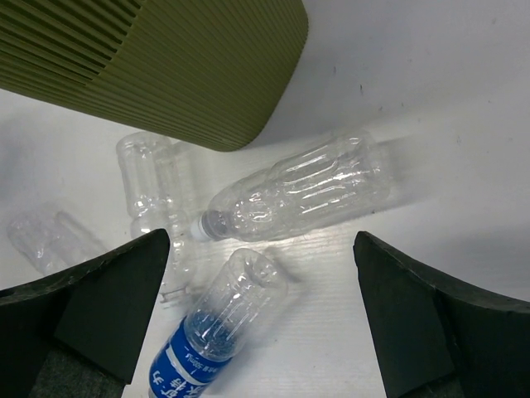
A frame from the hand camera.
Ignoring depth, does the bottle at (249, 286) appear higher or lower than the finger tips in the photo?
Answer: lower
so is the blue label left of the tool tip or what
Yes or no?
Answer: yes
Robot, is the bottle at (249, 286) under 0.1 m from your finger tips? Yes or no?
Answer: no
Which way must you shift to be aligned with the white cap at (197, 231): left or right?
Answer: left
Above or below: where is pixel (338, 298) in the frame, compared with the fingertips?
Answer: below
